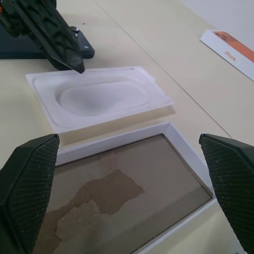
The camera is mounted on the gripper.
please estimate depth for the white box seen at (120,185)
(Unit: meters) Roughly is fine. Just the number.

0.20

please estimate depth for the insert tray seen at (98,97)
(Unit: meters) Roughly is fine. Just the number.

0.26

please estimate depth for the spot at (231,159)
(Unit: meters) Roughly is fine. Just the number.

0.08

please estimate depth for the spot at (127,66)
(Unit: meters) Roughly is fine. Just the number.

0.34

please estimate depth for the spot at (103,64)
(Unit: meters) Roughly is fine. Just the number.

0.31

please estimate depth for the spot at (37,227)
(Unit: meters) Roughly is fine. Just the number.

0.07

